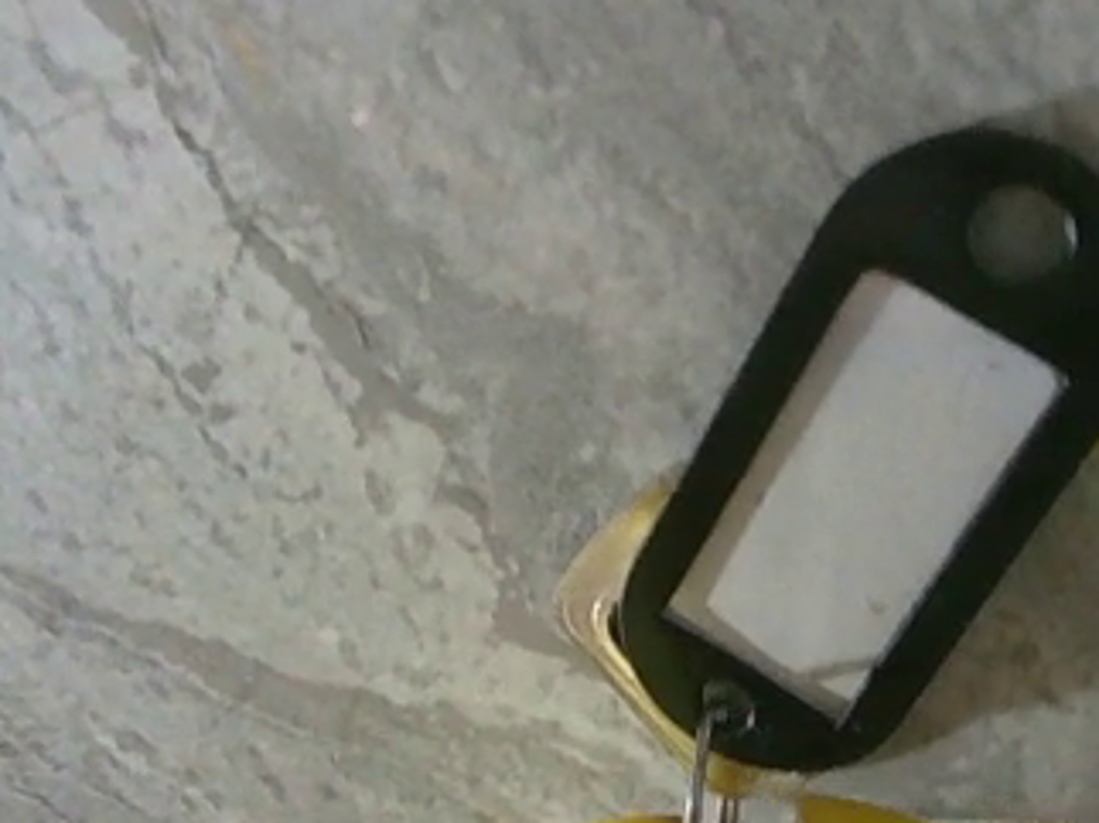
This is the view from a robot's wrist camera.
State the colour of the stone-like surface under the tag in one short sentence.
The surface is mottled grey.
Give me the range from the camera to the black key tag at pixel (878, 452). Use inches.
3 in
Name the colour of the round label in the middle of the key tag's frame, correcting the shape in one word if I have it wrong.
Rectangular
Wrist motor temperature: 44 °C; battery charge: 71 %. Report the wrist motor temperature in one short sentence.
The wrist motor temperature is 44 °C.
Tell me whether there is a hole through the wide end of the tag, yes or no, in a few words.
Yes, there is a hole.
